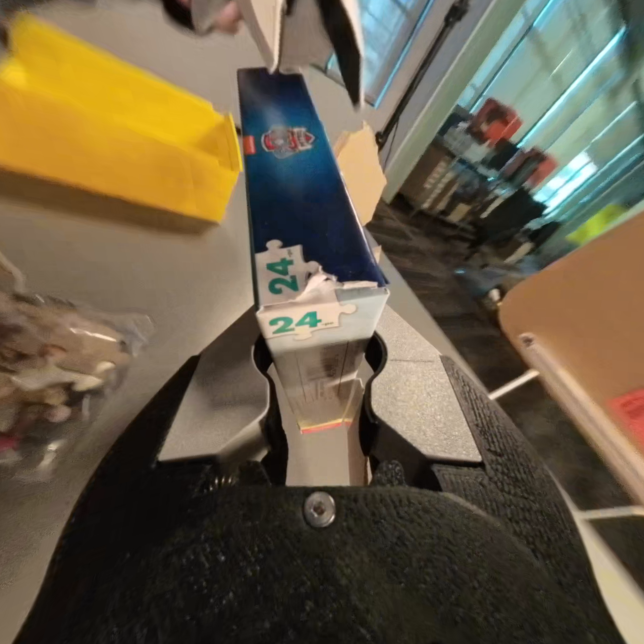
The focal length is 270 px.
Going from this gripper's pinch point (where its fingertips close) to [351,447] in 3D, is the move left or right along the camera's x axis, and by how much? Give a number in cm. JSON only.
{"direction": "right", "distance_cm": 2.4}

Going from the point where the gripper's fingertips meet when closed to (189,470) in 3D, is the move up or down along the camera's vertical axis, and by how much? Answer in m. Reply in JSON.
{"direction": "down", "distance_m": 0.047}

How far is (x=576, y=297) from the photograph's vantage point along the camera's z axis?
12.10 inches

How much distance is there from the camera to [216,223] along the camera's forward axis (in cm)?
45.1

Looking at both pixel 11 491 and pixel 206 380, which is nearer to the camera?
pixel 206 380

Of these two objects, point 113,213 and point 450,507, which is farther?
point 113,213

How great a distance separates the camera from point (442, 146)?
3258mm

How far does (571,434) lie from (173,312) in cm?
264.7

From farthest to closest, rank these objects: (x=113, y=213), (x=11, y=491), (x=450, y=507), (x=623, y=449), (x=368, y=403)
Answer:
(x=113, y=213) > (x=623, y=449) > (x=11, y=491) > (x=368, y=403) > (x=450, y=507)

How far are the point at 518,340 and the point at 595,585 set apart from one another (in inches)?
13.24

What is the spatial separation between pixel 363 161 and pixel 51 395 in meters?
0.296

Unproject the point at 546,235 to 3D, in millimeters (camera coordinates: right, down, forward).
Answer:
(3871, -1489, 4657)

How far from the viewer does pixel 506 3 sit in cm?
233.7

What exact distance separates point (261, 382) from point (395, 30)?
3.802 m

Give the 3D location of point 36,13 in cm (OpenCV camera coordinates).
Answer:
(-170.5, -184.3, 161.5)

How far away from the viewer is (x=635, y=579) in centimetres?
130.3

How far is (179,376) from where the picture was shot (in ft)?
0.279

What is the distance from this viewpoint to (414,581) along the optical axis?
42 mm

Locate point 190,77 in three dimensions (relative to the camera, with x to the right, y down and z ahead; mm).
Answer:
(-1067, -1983, 2195)

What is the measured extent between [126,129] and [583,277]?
21.86 inches

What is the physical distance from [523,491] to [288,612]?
5.0cm

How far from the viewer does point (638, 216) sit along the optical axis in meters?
0.291

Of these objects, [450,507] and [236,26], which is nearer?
[450,507]

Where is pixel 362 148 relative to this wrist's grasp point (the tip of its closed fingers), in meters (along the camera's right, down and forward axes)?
(0.031, -0.121, 0.057)

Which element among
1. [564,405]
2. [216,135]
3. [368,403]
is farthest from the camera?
[216,135]

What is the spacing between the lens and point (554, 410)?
2.041 meters

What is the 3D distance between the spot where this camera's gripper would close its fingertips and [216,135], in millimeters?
533
